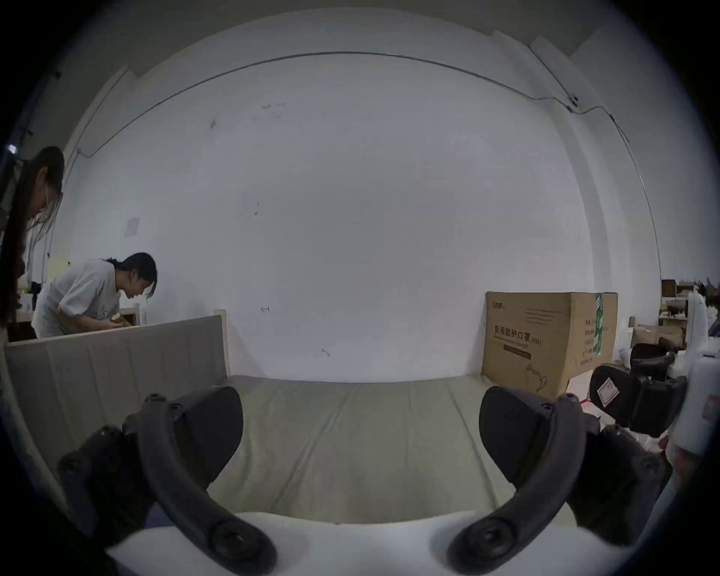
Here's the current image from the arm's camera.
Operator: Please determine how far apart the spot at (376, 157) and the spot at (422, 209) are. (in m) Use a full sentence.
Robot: A straight line from the spot at (376, 157) to the spot at (422, 209) would be 0.425 metres long.
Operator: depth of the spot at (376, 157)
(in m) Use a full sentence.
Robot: The distance from the camera to the spot at (376, 157) is 1.117 metres.
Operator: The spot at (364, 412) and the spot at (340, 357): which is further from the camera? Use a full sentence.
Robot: Depth comparison of the spot at (364, 412) and the spot at (340, 357): the farther is the spot at (340, 357).
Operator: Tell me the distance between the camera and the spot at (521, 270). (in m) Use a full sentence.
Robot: By my estimate, the spot at (521, 270) is 1.140 metres from the camera.
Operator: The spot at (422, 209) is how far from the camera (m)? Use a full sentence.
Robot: The distance from the camera to the spot at (422, 209) is 1.122 metres.
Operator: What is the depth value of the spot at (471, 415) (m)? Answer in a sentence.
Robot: The distance between the camera and the spot at (471, 415) comes out to 0.670 metres.
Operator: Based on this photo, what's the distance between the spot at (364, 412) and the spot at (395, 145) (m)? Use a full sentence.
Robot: Going straight from the spot at (364, 412) to the spot at (395, 145) covers 1.445 metres.
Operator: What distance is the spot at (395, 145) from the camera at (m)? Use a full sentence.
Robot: The z-distance from the camera to the spot at (395, 145) is 1.122 metres.
